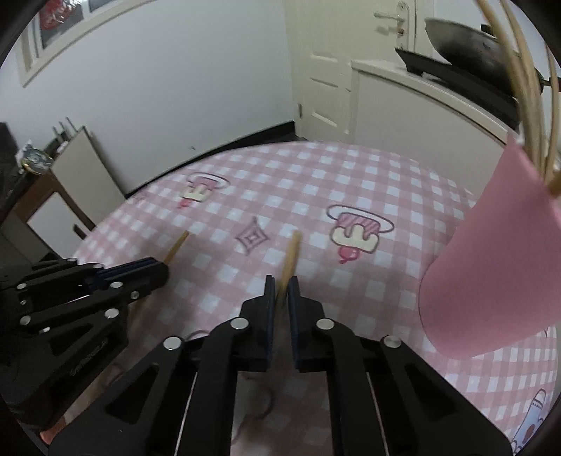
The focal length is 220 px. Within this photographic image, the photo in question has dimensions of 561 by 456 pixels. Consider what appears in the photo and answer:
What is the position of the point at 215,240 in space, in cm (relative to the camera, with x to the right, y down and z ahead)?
(-4.9, 0.9, 16.1)

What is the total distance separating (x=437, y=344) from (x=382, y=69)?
0.41 meters

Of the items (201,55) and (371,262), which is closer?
(371,262)

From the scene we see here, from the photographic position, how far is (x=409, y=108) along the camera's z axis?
0.921 feet

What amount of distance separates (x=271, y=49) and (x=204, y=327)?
1.53 meters

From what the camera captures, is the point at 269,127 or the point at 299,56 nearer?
the point at 299,56

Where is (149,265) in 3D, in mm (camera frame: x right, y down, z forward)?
(-86, 24, 124)

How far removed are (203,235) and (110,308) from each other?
9.7cm

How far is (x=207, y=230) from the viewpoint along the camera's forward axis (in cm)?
16.8

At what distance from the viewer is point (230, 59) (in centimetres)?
99.8

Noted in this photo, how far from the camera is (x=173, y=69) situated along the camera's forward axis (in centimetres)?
87.7

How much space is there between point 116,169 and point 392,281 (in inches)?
60.72

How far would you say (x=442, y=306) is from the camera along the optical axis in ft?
0.28

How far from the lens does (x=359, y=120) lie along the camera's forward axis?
1.329ft

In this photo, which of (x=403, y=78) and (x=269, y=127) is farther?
(x=269, y=127)

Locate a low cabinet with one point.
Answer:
(70, 182)

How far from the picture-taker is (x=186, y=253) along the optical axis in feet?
0.51

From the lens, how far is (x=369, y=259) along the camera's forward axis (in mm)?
137
